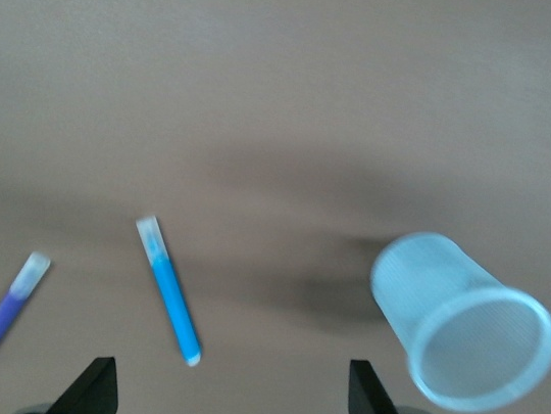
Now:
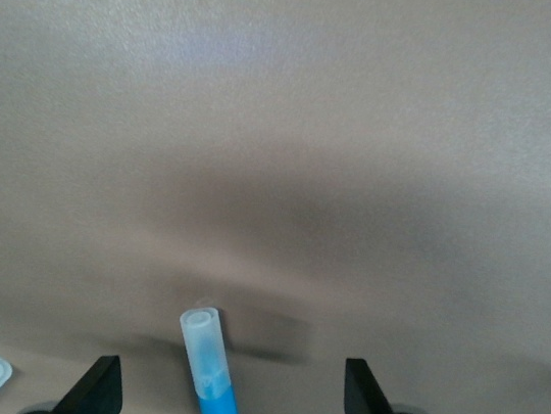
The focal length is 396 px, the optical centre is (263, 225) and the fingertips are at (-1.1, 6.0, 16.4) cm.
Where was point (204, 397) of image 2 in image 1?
[154, 265]
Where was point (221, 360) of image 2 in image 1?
[160, 243]
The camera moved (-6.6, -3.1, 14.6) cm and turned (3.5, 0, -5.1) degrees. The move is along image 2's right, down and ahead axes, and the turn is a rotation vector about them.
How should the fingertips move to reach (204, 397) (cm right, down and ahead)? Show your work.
Match in image 1: (154, 265)
Lens distortion: small
With the camera's turn undone = (154, 265) rotated by (-3.5, 0, 5.1) degrees = (149, 280)
Shift in y = 280 - 397 = -117 px
Pixels from centre = 280 - 225 = 55 px
Depth = (focal length × move down - pixels from centre × move ahead) / shift = (396 × (-3.1) - 55 × 14.6) / (-117) = (-1227.6 - 803) / (-117) = -2030.6 / (-117) = 17.4 cm
Right of the camera = (x - centre x) × depth / focal length = (204 - 263) × 17.4 / 396 = -2.6 cm
Down from the camera = (y - centre y) × depth / focal length = (397 - 225) × 17.4 / 396 = 7.6 cm
Offset = (right, down, depth) - fingertips = (-2.6, 7.6, 17.4) - (-1.1, 6.0, 16.4) = (-1.5, 1.6, 1.0) cm
Between the fingers? maybe
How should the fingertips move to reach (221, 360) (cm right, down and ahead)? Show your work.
Match in image 1: (160, 243)
Lens distortion: small
With the camera's turn undone = (160, 243) rotated by (-3.5, 0, 5.1) degrees = (157, 258)
Shift in y = 258 - 360 = -102 px
Pixels from centre = 258 - 225 = 33 px
Depth = (focal length × move down - pixels from centre × move ahead) / shift = (396 × (-3.1) - 33 × 14.6) / (-102) = (-1227.6 - 481.8) / (-102) = -1709.4 / (-102) = 16.8 cm
Right of the camera = (x - centre x) × depth / focal length = (221 - 263) × 16.8 / 396 = -1.8 cm
Down from the camera = (y - centre y) × depth / focal length = (360 - 225) × 16.8 / 396 = 5.7 cm
Offset = (right, down, depth) - fingertips = (-1.8, 5.7, 16.8) - (-1.1, 6.0, 16.4) = (-0.7, -0.3, 0.4) cm
Between the fingers? yes
